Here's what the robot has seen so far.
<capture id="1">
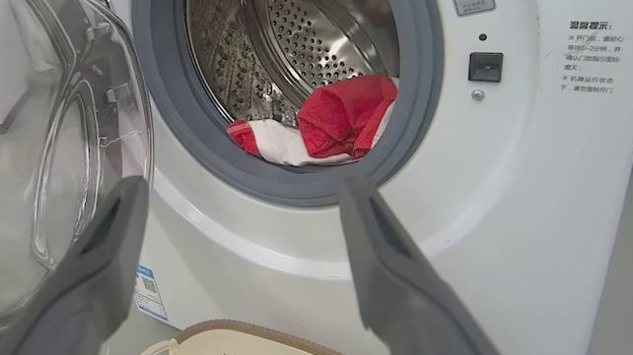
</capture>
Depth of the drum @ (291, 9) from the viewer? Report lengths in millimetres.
approximately 823 mm
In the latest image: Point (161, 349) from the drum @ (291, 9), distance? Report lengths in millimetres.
approximately 578 mm
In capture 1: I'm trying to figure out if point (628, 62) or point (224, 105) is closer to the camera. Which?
point (628, 62)
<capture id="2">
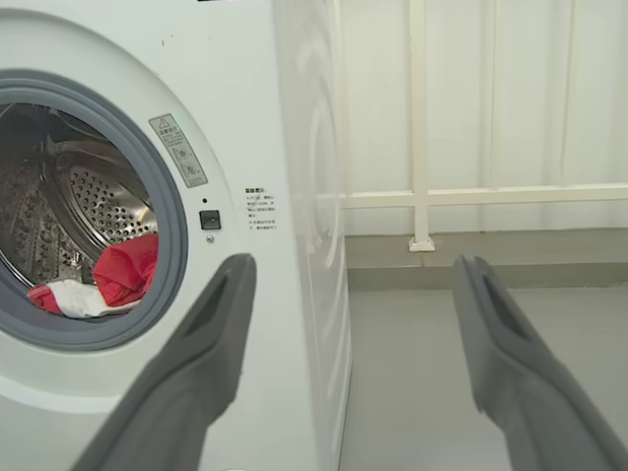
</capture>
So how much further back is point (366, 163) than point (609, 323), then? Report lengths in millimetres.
approximately 382 mm
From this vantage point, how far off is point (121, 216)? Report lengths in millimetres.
approximately 1004 mm
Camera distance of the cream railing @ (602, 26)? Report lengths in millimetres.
approximately 1296 mm
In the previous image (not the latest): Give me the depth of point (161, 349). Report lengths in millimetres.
approximately 563 mm
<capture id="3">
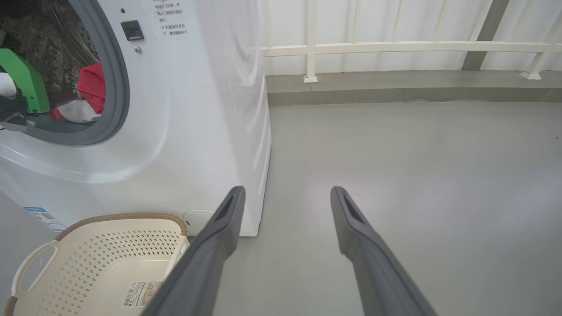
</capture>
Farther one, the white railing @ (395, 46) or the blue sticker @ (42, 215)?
the white railing
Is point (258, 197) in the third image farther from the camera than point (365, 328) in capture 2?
no
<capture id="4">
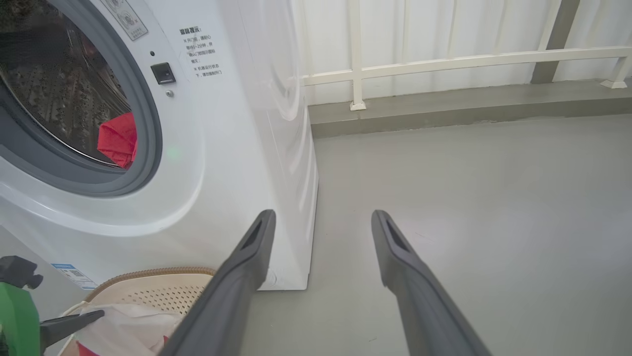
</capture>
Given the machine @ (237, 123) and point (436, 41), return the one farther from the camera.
point (436, 41)
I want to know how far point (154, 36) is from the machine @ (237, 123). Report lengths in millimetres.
approximately 123 mm
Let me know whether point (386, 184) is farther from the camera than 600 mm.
yes
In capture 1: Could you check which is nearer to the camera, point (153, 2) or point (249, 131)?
point (153, 2)
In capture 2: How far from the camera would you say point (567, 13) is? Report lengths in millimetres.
approximately 1304 mm
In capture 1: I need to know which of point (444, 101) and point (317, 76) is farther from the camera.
point (317, 76)
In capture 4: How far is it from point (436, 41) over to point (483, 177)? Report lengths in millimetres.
approximately 686 mm
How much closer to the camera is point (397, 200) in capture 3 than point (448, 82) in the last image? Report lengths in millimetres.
562 mm
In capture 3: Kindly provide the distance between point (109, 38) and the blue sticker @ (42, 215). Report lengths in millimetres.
approximately 557 mm
